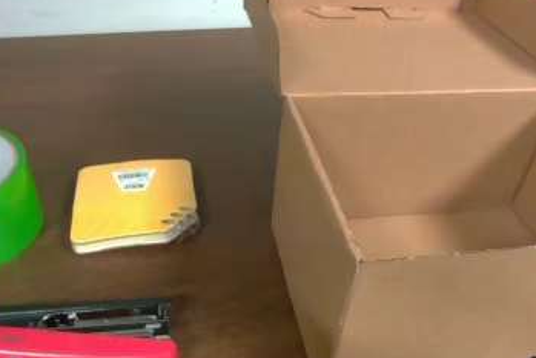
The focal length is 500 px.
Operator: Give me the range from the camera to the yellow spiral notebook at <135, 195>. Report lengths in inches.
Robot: Roughly 13.2 inches from the viewpoint.
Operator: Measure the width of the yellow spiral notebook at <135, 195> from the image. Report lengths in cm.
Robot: Just about 7.7 centimetres.
